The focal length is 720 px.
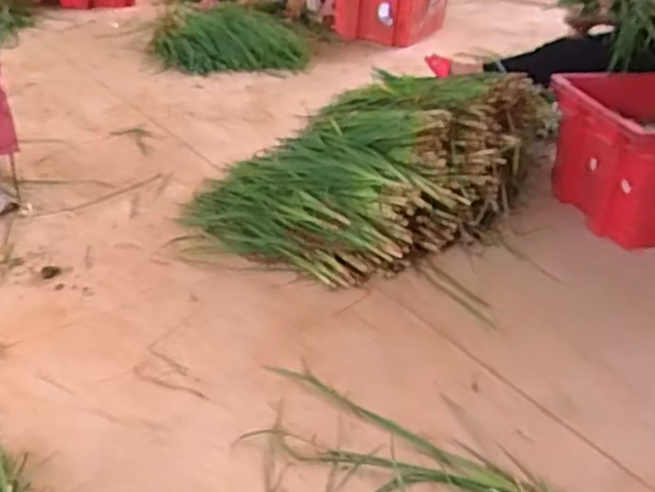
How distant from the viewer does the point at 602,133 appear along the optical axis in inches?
68.69

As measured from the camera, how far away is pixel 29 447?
1.096 m

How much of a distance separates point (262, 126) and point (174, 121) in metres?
0.293

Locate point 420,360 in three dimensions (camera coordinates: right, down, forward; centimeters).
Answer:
(17.4, 21.4, 135.6)

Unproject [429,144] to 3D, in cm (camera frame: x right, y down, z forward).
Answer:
(24.6, -24.5, 174.0)

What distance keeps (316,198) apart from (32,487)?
891 mm

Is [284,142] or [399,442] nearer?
[399,442]

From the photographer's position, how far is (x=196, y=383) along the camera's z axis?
121.9 cm

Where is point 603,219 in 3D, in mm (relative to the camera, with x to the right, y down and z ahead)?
(676, -65, 1779)

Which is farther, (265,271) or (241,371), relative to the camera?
(265,271)

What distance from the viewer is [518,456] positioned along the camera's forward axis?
1162mm

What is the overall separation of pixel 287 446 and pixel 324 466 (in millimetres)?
67

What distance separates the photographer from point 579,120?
1.828 m

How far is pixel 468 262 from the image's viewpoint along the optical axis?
5.506 ft

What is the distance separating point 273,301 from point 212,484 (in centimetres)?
49.7

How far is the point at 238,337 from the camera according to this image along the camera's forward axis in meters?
1.368

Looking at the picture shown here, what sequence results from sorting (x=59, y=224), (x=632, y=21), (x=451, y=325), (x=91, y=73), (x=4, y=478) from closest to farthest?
(x=4, y=478) < (x=451, y=325) < (x=59, y=224) < (x=632, y=21) < (x=91, y=73)

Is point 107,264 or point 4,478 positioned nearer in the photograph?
point 4,478

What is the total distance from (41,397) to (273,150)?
3.237 feet

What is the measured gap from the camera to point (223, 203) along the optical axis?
1764 millimetres

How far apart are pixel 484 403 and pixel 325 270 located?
1.536 feet

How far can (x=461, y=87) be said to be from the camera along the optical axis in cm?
194.7

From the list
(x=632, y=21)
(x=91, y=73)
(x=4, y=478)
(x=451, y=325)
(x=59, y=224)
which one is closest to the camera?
(x=4, y=478)
